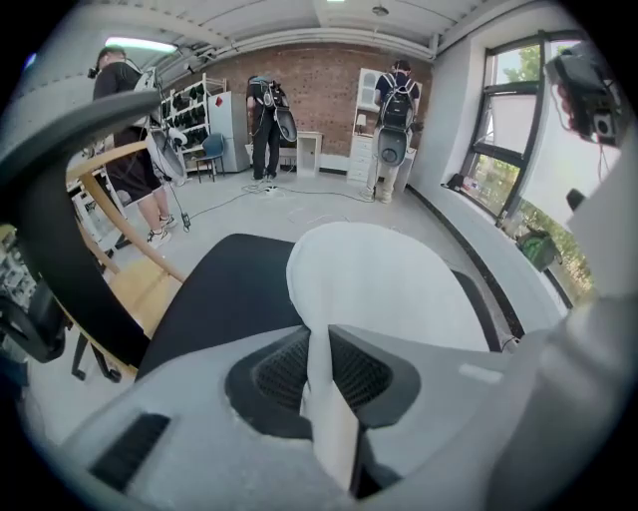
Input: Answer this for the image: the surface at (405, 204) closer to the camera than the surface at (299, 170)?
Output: yes
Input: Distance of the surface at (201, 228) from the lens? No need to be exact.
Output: Maybe 4 ft.
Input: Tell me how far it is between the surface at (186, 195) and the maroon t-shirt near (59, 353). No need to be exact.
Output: I can't spot any maroon t-shirt.
